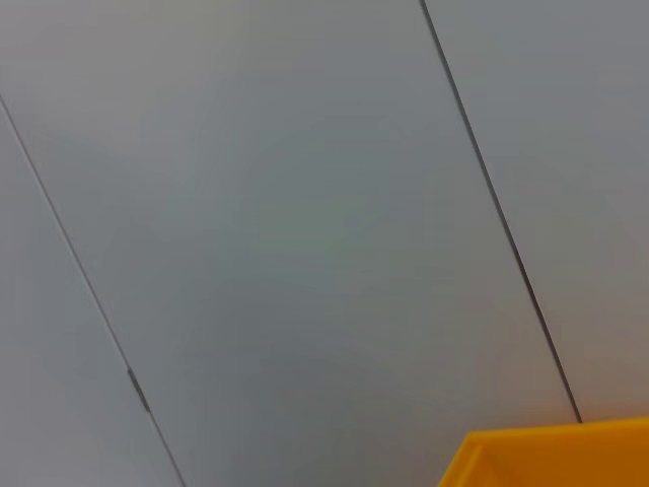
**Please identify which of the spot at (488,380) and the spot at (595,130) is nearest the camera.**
spot at (595,130)

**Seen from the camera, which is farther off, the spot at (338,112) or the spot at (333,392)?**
spot at (333,392)

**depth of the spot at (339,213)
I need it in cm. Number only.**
43.9

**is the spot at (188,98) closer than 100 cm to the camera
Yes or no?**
Yes.

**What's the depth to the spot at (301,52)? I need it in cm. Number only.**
41.7

